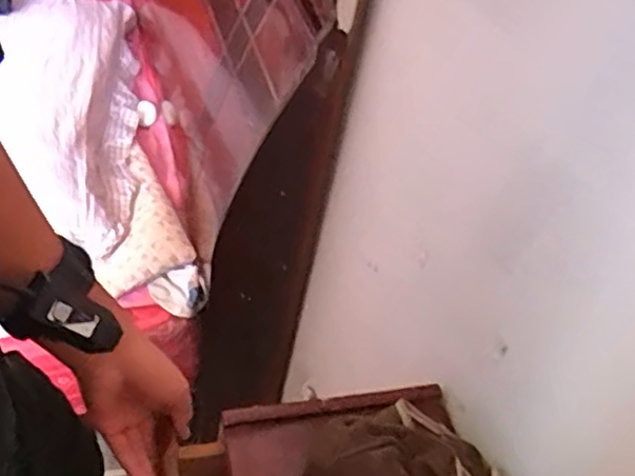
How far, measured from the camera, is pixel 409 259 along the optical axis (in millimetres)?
682

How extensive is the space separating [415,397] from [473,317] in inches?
3.60

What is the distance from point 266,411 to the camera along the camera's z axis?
0.603 meters

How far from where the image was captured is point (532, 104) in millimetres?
504

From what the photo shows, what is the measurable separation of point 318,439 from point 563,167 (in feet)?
0.863

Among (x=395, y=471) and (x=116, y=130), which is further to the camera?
(x=116, y=130)

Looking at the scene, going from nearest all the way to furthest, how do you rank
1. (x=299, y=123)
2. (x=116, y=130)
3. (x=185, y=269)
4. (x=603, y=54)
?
(x=603, y=54) < (x=299, y=123) < (x=185, y=269) < (x=116, y=130)

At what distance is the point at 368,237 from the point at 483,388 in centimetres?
23.2

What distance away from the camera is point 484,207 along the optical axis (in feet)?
1.873

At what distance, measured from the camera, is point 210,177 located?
107.5cm

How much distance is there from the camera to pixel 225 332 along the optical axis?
3.218 feet

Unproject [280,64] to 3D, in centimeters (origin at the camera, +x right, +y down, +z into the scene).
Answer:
(-4.1, -18.9, 78.6)

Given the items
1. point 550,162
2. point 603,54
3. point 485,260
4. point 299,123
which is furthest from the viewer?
point 299,123

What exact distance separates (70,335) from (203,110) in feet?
2.337

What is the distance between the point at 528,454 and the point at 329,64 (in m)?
0.411

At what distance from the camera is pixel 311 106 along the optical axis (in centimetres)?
76.3

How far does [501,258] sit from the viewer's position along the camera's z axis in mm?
554

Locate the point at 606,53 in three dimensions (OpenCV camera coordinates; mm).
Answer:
(164, -105, 430)

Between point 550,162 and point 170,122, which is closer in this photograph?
point 550,162

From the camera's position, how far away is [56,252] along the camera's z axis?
47.7cm

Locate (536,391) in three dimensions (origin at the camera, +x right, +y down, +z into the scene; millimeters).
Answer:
(158, 112, 529)

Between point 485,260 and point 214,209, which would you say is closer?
point 485,260

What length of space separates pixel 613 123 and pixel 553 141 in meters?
0.052
